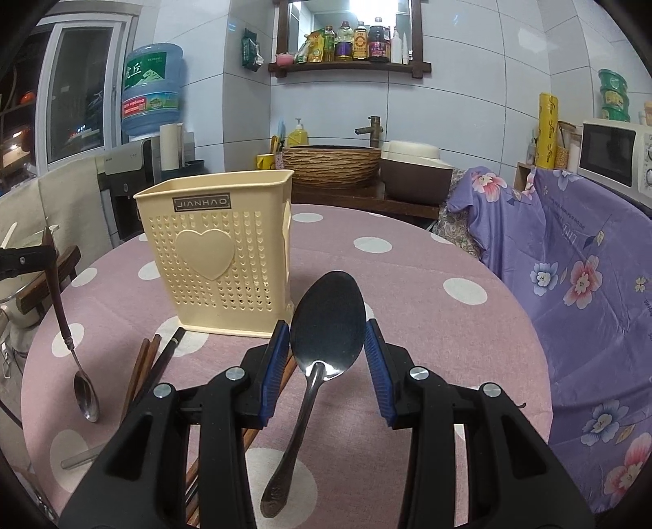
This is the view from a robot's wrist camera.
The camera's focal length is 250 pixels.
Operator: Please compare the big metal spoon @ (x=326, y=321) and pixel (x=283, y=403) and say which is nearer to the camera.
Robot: That's the big metal spoon @ (x=326, y=321).
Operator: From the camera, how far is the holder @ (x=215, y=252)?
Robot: Looks like 7.7 inches.
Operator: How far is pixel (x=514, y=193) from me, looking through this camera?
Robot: I'd estimate 24.3 inches.
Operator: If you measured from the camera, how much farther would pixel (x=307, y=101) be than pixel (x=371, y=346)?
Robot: My estimate is 37.1 inches.
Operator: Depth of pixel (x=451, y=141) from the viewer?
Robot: That's 38.4 inches.
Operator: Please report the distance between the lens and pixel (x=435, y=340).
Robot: Maybe 9.5 inches.
